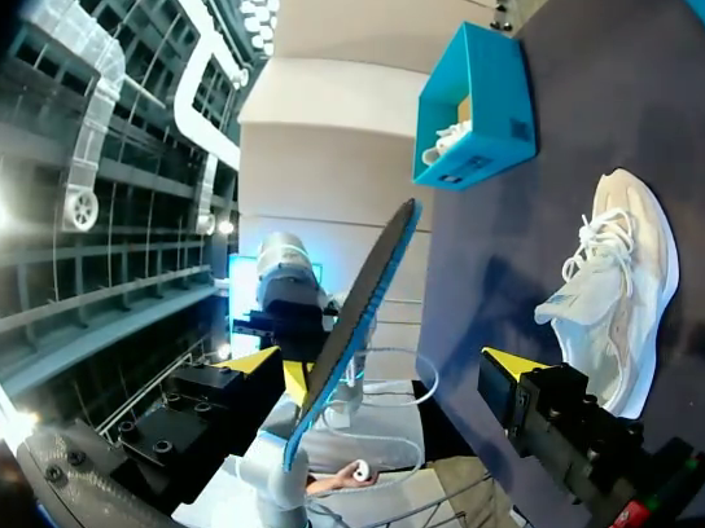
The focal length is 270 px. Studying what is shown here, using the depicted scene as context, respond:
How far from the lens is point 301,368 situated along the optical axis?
0.229 meters

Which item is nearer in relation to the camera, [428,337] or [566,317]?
[566,317]

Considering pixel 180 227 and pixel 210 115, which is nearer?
pixel 210 115

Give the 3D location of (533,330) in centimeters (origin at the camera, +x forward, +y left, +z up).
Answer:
(37.7, -30.0, -11.7)

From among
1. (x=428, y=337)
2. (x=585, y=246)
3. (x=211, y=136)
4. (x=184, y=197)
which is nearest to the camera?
(x=585, y=246)

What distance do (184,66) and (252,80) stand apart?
2.306 metres

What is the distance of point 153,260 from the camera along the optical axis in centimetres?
456.7

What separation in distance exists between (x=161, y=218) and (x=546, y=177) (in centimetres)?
602.8

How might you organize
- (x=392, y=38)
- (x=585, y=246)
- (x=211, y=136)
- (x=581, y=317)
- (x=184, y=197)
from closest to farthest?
(x=581, y=317)
(x=585, y=246)
(x=392, y=38)
(x=211, y=136)
(x=184, y=197)

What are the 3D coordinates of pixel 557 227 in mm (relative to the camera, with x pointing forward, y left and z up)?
(334, -317, 55)

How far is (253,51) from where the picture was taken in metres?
4.327

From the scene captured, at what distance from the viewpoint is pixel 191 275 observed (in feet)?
19.782

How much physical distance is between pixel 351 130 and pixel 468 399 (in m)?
1.606

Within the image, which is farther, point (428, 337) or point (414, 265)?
point (414, 265)

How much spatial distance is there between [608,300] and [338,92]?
1.974 m

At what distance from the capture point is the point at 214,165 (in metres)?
5.360

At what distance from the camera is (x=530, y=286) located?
39.8 centimetres

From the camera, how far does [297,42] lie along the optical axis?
1.583m

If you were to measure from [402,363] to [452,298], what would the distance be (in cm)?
160.8

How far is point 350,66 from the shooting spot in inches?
68.37

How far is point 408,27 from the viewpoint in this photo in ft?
4.755

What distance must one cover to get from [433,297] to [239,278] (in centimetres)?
134.2

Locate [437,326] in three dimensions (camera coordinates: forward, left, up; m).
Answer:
(0.827, -0.268, -0.203)
